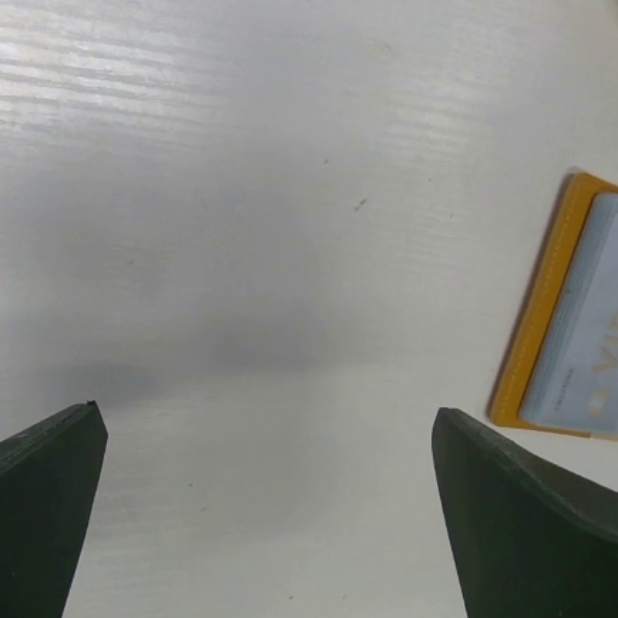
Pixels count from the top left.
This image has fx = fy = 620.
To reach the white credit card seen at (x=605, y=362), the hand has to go right.
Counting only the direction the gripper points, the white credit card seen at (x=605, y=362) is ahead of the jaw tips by 8 cm.
